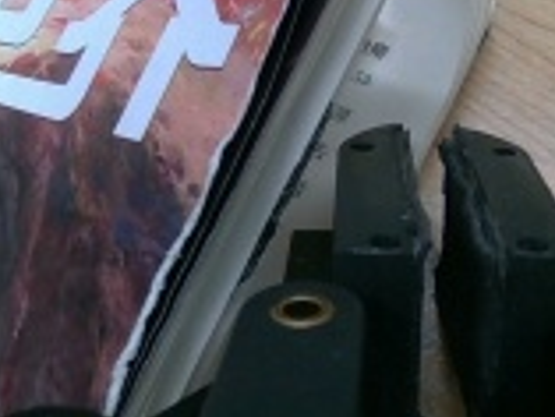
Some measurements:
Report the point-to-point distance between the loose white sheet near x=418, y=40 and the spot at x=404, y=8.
0.8cm

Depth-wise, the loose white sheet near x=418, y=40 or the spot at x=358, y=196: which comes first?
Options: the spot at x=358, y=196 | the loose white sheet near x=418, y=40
the spot at x=358, y=196

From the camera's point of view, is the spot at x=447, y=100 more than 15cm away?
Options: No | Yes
No

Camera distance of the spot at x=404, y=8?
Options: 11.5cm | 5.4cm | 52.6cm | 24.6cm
11.5cm

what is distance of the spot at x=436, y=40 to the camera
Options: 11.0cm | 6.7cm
11.0cm

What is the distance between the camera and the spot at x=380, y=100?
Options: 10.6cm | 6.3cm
10.6cm

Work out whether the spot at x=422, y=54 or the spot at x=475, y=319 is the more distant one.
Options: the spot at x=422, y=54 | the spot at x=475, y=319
the spot at x=422, y=54

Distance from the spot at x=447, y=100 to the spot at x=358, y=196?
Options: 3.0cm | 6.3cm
3.0cm

